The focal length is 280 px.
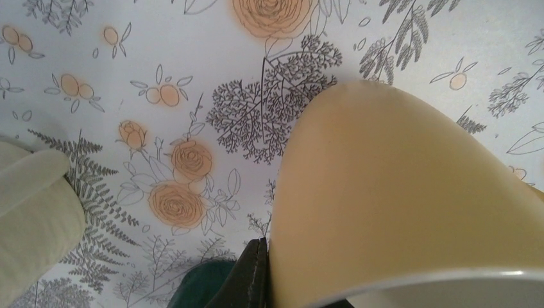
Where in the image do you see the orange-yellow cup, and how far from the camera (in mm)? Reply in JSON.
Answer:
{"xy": [398, 192], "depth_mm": 68}

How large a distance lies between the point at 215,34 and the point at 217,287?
164 millimetres

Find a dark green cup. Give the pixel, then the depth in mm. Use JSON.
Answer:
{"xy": [192, 292], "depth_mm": 195}

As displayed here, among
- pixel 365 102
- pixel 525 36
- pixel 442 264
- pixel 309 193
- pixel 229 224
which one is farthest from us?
pixel 229 224

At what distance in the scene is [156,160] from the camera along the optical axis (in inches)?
7.12

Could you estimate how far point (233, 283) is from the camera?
0.206 feet

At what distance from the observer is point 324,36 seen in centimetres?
13.9

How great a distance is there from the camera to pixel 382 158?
3.01 inches

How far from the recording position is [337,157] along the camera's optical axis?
84mm

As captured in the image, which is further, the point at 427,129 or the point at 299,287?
the point at 427,129

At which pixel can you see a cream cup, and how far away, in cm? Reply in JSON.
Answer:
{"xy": [32, 224], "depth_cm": 16.0}

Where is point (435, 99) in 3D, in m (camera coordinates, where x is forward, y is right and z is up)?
(0.148, 0.087, 0.029)

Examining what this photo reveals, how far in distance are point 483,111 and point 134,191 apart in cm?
22.1

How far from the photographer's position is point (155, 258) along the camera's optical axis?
0.732ft

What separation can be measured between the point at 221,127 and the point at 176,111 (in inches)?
1.10

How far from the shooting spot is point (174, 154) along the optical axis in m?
0.178

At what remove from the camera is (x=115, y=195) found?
197 mm

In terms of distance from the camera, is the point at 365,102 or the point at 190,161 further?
the point at 190,161

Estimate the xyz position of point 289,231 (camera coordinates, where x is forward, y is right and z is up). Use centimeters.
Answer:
(7.9, 0.5, -2.2)

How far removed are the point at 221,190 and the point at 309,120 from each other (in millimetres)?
96
